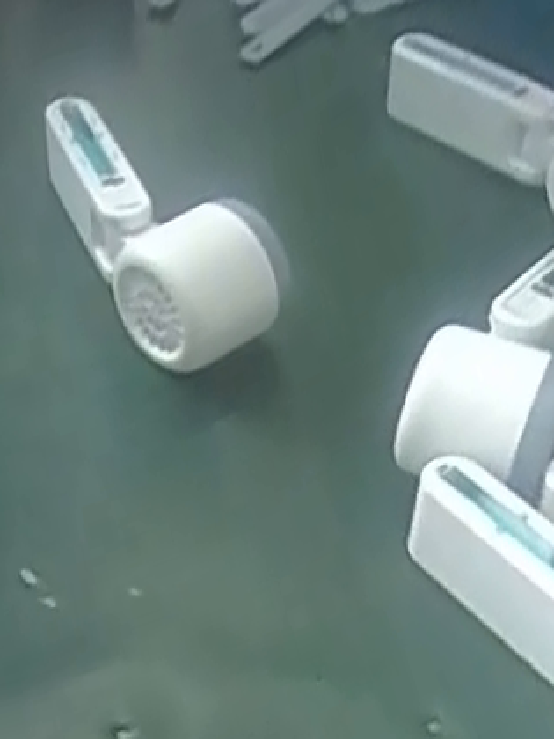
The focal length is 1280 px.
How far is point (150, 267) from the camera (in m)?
0.528
